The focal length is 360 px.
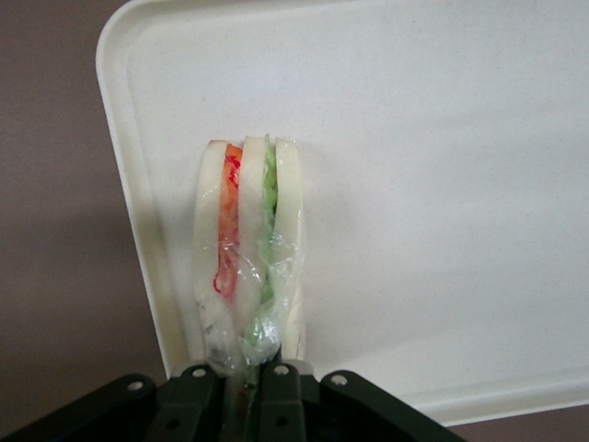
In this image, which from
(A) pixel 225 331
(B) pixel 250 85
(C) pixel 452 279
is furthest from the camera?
(C) pixel 452 279

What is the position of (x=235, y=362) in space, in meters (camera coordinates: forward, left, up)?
(0.132, 0.023, -0.051)

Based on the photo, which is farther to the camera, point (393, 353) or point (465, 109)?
point (393, 353)

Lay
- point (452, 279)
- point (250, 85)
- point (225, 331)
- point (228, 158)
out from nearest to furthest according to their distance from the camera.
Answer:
point (225, 331)
point (228, 158)
point (250, 85)
point (452, 279)

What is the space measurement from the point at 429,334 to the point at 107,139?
227mm

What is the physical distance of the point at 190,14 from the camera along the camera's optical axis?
0.188m

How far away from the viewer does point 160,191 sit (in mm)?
204

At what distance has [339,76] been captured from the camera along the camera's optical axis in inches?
7.82

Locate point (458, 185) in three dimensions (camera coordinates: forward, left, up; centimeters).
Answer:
(21.3, -9.7, 2.4)

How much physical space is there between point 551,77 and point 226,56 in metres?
0.186

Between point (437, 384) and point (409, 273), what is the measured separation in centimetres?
8.1

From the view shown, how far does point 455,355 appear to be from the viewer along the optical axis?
0.233 meters

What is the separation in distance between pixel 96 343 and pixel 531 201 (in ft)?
0.922

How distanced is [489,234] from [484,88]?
8.6cm

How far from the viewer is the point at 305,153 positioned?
0.672 feet

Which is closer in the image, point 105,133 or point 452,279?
point 105,133

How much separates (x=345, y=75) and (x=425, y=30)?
0.051 m

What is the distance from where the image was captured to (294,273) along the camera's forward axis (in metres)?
0.149

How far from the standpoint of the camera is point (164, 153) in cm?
20.0

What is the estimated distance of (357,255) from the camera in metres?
0.217

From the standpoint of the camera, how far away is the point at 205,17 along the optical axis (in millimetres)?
189

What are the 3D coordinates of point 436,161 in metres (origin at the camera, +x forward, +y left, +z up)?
(0.210, -0.082, 0.038)

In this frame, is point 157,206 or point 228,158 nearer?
point 228,158
